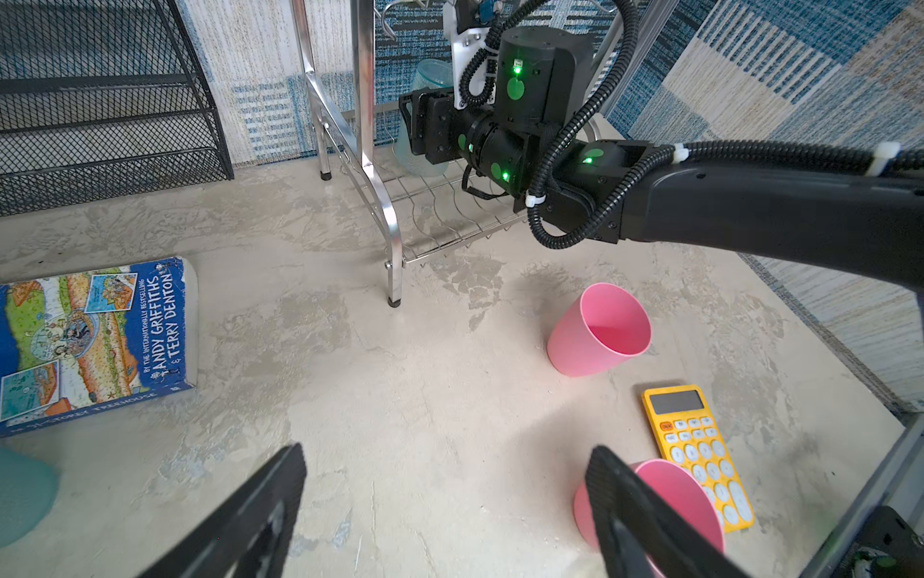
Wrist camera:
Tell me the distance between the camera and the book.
~30.9 cm
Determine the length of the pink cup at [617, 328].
~11.6 cm
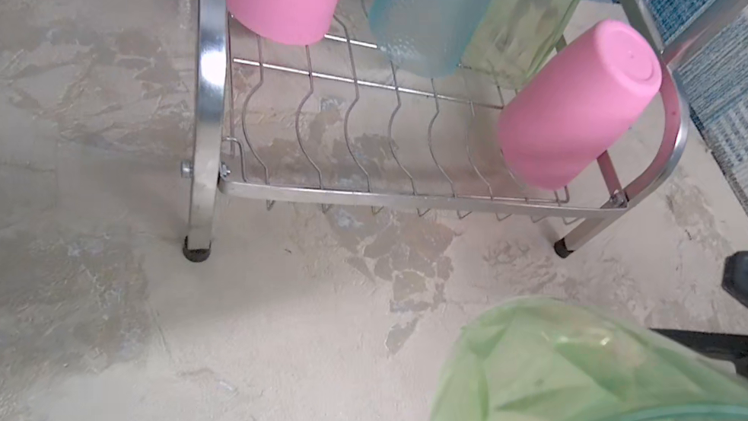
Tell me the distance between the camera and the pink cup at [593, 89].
~33.6 cm
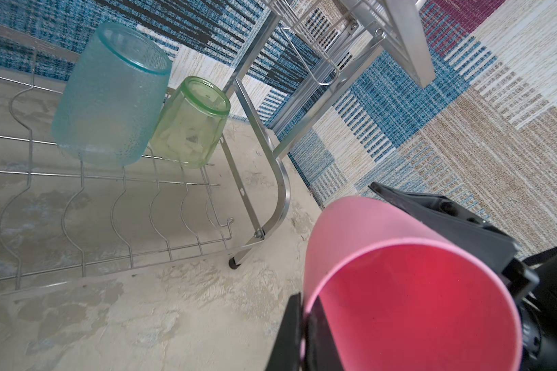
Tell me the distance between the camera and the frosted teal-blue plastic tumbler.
~19.9 cm
